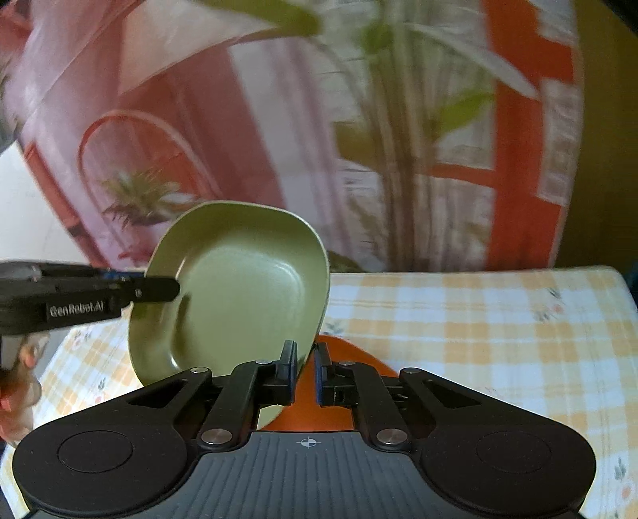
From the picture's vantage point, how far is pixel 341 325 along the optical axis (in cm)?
34.0

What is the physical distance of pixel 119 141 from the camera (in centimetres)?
43.2

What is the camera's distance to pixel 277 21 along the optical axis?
0.782ft

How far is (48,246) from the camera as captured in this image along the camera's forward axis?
0.808m

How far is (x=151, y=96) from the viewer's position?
1.146ft

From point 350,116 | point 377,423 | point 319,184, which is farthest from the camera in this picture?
point 319,184

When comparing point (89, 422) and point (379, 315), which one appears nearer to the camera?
point (89, 422)

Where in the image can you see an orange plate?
[321,417]

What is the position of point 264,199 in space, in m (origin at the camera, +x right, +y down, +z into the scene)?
(-0.061, -0.120, 0.442)

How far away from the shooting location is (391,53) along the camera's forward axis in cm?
23.3

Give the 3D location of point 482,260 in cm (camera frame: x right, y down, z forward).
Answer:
(24.5, -2.5, 35.8)

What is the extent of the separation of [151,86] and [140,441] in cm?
47.1

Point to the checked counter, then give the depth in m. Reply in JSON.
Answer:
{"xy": [458, 331], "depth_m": 0.282}

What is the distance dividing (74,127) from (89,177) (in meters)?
0.133

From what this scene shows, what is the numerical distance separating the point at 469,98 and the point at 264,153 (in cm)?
26.9

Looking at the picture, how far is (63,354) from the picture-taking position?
435 mm

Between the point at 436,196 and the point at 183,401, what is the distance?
35.5 centimetres

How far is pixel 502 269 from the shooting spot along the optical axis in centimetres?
35.2

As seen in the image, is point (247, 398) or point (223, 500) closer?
point (223, 500)
